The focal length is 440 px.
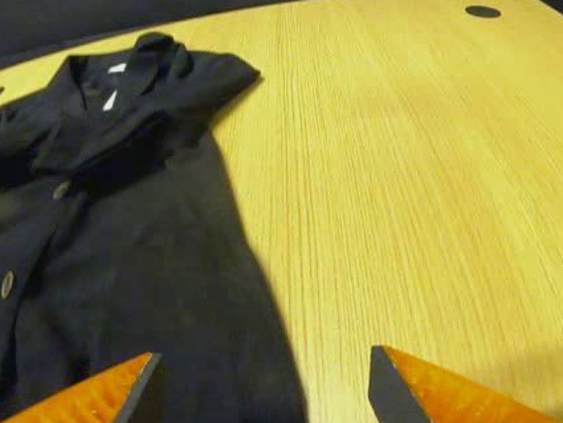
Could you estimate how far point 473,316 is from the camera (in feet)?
0.732

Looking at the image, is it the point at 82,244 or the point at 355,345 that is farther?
the point at 82,244

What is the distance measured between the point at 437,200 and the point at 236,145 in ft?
0.620

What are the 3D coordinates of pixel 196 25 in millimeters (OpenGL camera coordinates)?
(-143, 370, -693)

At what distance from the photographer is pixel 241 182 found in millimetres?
350

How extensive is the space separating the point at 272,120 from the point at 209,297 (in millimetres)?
225

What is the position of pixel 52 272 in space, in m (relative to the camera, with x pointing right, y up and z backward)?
(-0.171, -0.052, -0.293)

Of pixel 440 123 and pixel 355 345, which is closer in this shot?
pixel 355 345

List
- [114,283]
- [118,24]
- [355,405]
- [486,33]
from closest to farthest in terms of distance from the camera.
[355,405] < [114,283] < [486,33] < [118,24]

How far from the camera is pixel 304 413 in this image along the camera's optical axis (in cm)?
20.0

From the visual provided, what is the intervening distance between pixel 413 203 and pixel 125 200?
230mm

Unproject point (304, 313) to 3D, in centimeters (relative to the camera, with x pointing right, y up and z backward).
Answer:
(1.4, -6.7, -24.8)

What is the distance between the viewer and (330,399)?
0.204 m

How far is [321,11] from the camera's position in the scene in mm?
636

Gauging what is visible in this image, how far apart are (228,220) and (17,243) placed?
18.4 centimetres

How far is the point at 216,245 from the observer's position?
0.957 feet

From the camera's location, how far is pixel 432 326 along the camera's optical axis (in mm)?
224

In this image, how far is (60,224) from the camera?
0.329 metres

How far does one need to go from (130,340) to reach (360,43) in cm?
47.5

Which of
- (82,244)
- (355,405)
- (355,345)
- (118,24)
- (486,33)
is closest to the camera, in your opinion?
(355,405)

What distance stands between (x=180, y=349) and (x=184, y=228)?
108mm

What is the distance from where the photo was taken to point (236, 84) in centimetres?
45.9

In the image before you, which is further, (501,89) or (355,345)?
(501,89)
